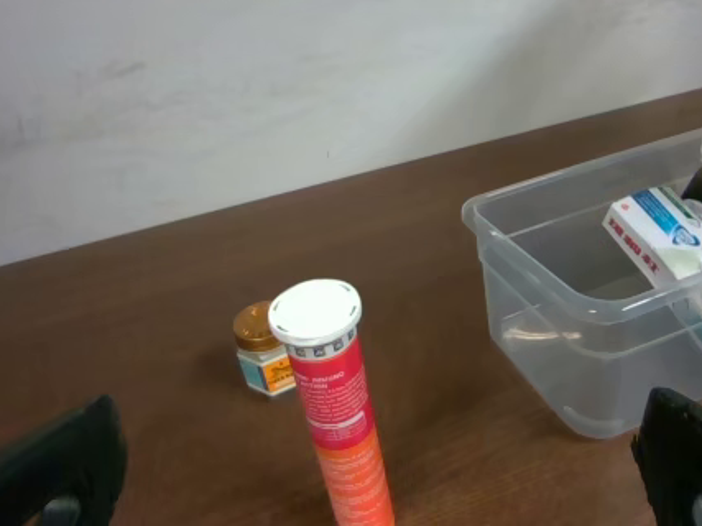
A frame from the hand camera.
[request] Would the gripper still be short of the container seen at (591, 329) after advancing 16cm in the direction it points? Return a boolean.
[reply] False
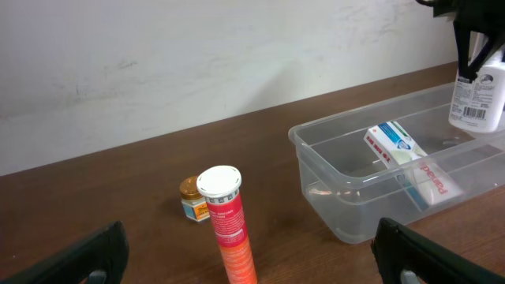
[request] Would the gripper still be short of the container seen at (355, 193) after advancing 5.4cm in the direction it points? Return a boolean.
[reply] True
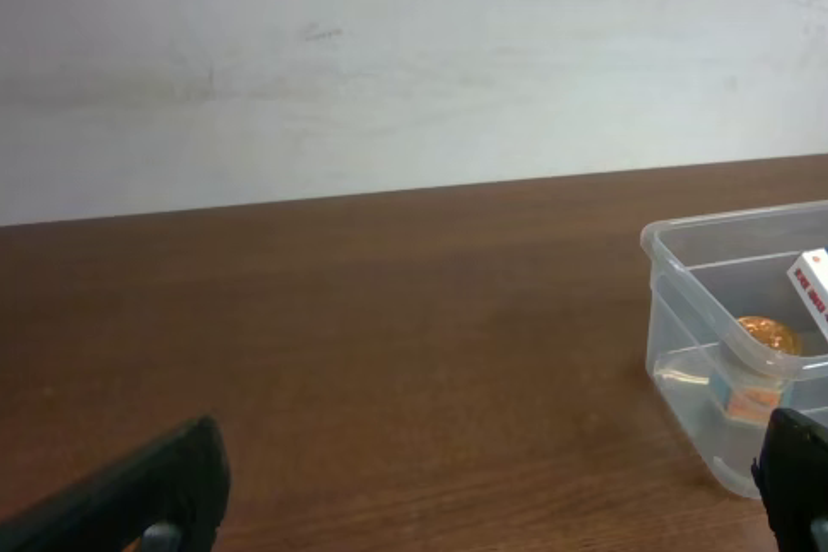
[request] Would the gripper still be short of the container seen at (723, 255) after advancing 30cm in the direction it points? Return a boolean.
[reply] False
